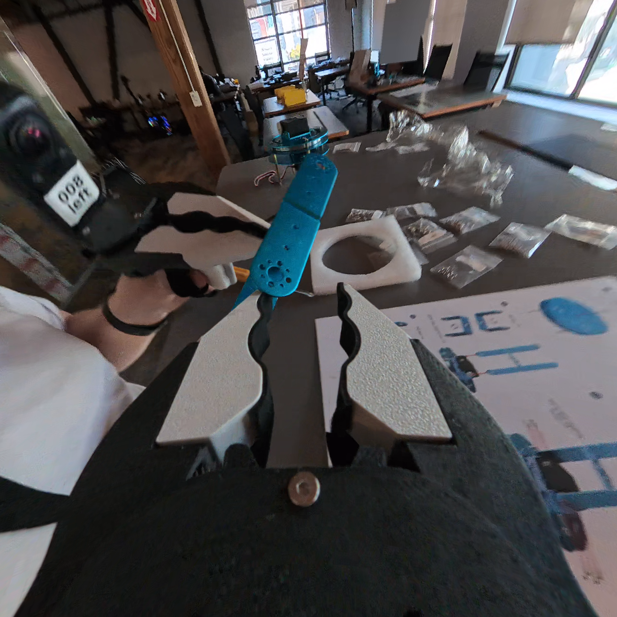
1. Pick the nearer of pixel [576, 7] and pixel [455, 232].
pixel [455, 232]
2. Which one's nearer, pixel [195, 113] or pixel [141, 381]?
pixel [141, 381]
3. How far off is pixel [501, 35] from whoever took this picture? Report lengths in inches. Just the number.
139.0
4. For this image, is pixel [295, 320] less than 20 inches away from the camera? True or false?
True.
